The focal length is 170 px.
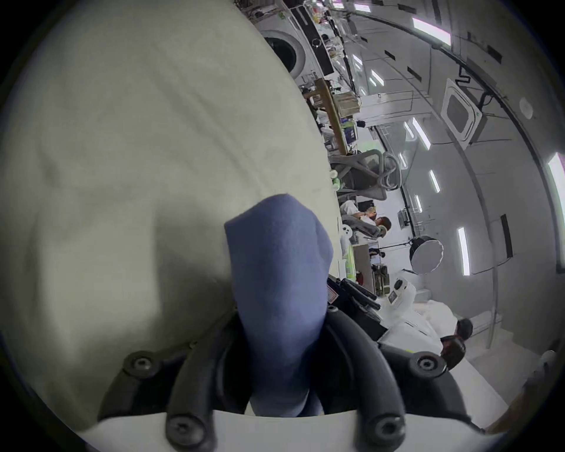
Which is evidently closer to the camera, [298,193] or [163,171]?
[163,171]

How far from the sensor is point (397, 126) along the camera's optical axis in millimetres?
5562

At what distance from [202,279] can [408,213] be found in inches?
351.42

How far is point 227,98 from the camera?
0.411ft

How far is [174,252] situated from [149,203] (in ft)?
0.085

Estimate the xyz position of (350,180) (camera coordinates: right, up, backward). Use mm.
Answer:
(600, 414, -1386)

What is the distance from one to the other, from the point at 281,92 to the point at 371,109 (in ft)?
22.567

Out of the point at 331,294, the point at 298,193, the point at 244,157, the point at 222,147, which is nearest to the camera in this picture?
the point at 222,147

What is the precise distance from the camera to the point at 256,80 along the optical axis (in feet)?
0.639

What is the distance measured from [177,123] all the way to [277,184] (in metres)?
0.134

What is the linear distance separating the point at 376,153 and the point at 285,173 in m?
1.291

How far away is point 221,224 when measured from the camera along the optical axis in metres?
0.103

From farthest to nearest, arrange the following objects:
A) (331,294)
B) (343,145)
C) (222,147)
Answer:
(343,145) > (331,294) > (222,147)

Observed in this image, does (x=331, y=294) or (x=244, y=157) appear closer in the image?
(x=244, y=157)

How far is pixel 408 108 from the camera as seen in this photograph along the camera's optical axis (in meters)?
4.174

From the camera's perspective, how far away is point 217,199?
0.103m

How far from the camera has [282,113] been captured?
0.924 ft

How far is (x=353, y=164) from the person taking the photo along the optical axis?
129.4 cm

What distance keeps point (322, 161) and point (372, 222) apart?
5.112ft

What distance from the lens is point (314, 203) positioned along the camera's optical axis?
359mm

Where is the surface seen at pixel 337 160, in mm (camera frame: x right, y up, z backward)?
(485, 588, -1369)

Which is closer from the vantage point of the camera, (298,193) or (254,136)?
(254,136)

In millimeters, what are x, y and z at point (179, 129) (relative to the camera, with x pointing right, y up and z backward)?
(-63, 59, -78)
